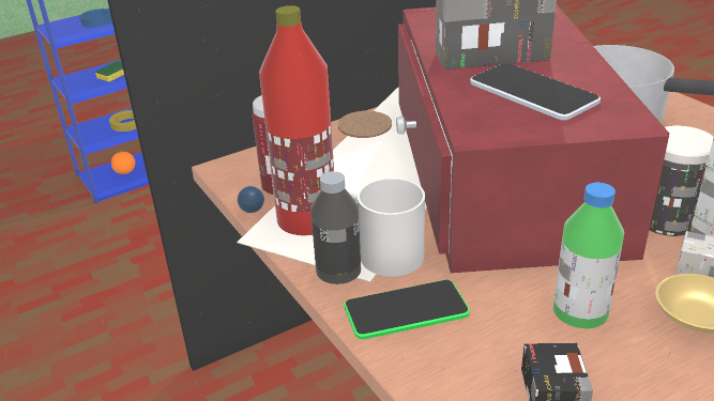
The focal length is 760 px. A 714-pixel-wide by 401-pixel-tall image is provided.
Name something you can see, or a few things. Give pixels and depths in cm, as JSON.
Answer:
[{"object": "box", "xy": [556, 380], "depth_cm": 77.6}, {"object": "bottle", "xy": [589, 260], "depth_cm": 84.0}, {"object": "phone", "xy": [406, 309], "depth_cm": 91.8}]

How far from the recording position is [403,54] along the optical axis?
123.9 centimetres

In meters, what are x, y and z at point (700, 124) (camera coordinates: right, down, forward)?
(0.564, -0.125, 1.286)

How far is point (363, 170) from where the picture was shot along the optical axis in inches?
47.45

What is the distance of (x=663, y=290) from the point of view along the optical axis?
3.015 feet

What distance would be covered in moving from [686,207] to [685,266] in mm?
87

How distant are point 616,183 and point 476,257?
18.8cm

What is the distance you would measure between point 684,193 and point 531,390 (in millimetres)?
372

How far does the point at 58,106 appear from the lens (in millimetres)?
2485

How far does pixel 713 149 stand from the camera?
37.45 inches

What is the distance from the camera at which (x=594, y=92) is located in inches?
39.27

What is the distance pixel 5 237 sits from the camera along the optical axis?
233.7 cm

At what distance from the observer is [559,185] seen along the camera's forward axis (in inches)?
36.26

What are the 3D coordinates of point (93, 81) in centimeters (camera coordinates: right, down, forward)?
(-84.6, -38.2, 239.8)

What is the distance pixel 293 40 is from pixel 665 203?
52.2cm
